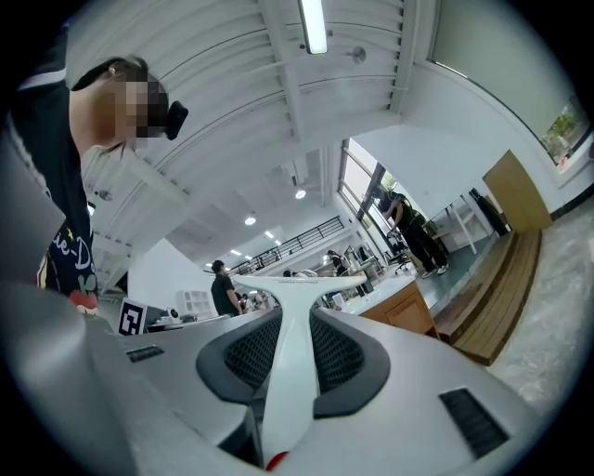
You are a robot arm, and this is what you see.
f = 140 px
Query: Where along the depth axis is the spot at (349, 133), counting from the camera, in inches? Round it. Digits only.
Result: 69
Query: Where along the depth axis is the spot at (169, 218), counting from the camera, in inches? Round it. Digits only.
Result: 66
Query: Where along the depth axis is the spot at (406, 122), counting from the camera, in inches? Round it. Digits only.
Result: 66
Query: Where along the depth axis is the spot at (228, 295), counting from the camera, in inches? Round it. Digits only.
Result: 60
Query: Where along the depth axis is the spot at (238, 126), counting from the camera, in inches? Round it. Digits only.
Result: 51
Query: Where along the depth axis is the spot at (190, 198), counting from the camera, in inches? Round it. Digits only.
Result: 66
